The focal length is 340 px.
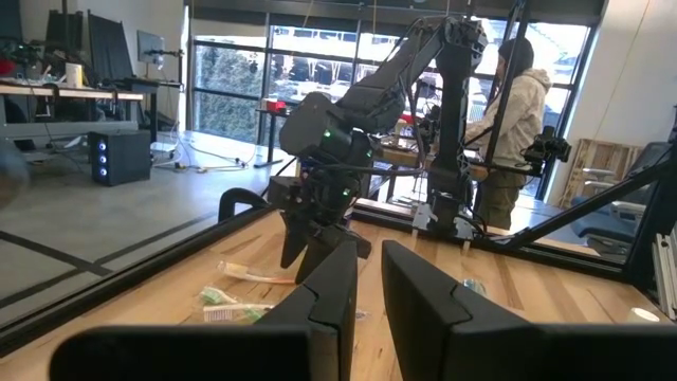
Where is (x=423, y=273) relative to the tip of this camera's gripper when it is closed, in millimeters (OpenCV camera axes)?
(9, 0, -30)

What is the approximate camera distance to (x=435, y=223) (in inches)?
29.13

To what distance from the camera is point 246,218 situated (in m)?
0.669

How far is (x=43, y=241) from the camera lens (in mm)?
2089

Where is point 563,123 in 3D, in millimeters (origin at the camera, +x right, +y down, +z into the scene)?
(2686, -851, 4098)

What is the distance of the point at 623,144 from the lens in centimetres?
378.8

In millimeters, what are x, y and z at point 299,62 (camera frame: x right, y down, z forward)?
(-555, -1782, 4661)

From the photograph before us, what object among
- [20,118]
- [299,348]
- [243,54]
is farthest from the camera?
[243,54]

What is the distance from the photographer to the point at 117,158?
3.188 meters

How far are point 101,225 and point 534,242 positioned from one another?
8.842ft

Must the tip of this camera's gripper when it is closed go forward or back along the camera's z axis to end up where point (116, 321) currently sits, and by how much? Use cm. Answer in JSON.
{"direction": "forward", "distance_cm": 25.6}

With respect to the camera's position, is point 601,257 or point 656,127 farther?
point 656,127

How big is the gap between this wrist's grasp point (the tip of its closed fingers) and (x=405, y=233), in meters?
0.657

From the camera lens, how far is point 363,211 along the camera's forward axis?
809 mm

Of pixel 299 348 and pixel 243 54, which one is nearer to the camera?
pixel 299 348

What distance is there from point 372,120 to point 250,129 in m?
4.775

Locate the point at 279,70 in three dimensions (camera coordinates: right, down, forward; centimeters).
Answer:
(-84.3, -171.1, 474.4)

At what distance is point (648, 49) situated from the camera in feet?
11.833

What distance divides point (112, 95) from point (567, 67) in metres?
4.910

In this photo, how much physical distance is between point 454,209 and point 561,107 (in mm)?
4261

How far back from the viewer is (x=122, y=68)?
3.683 meters

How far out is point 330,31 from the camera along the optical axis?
14.868 feet

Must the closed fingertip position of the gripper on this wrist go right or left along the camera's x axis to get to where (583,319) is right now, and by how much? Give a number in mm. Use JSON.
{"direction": "right", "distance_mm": 353}

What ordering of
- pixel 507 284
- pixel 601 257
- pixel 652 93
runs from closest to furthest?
pixel 507 284 → pixel 601 257 → pixel 652 93

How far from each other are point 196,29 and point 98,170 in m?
2.764

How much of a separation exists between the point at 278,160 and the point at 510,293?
4.596 metres

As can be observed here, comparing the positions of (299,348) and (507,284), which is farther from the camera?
(507,284)
